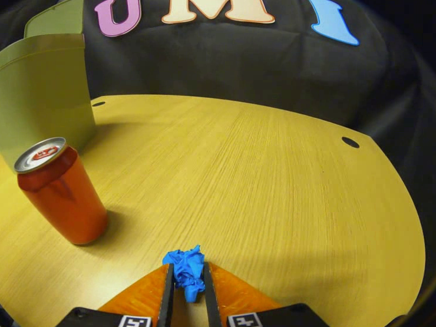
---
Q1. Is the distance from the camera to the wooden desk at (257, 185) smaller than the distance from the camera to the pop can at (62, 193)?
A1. no

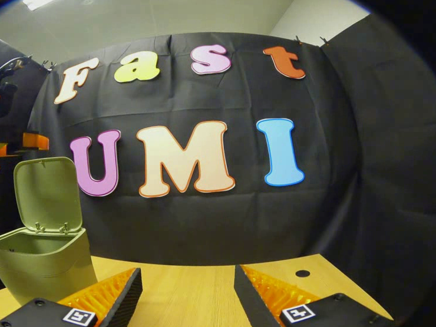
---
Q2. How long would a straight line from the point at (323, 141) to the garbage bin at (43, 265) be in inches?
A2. Estimated: 39.4 in.

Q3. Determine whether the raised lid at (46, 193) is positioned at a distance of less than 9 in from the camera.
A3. no

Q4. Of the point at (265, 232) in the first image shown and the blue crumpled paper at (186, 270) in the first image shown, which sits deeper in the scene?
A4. the point at (265, 232) in the first image shown

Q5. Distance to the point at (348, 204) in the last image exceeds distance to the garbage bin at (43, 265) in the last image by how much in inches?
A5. 23.3 in, approximately.

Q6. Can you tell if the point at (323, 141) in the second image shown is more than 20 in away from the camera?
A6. yes

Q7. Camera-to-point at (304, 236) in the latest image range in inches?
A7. The point at (304, 236) in the latest image sits about 27.7 in away.

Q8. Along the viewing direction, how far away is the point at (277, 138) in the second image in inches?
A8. 29.5 in, roughly.

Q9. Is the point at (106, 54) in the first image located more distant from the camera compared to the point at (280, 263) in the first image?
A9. yes

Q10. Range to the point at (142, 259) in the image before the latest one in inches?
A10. Depth: 5.9 in.

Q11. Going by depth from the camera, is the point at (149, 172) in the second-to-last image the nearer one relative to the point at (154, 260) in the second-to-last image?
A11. no

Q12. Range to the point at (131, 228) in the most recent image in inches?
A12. The point at (131, 228) in the most recent image sits about 26.7 in away.

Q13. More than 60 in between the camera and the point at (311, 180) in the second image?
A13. no

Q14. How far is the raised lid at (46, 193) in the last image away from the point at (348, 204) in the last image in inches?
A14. I get 45.3 in.

